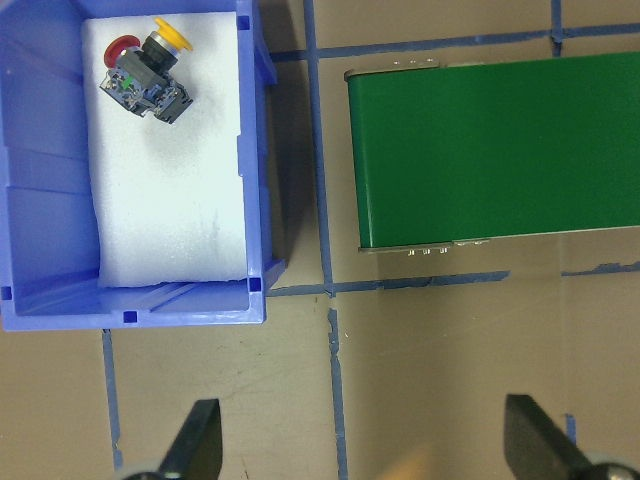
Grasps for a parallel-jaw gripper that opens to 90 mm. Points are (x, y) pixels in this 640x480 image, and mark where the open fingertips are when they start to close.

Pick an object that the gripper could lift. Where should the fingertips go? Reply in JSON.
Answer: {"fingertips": [[117, 106], [199, 49]]}

